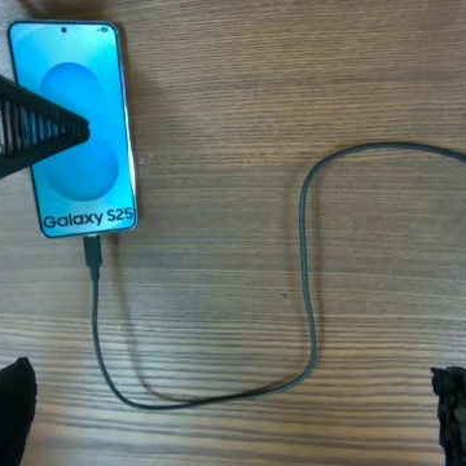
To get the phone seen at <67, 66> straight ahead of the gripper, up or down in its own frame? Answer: Up.
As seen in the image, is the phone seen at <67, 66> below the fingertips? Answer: No.
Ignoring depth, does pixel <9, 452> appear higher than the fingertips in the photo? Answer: No.
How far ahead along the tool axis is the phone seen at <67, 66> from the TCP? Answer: 0.236 m.
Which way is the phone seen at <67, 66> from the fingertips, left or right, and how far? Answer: 0.119 m left.
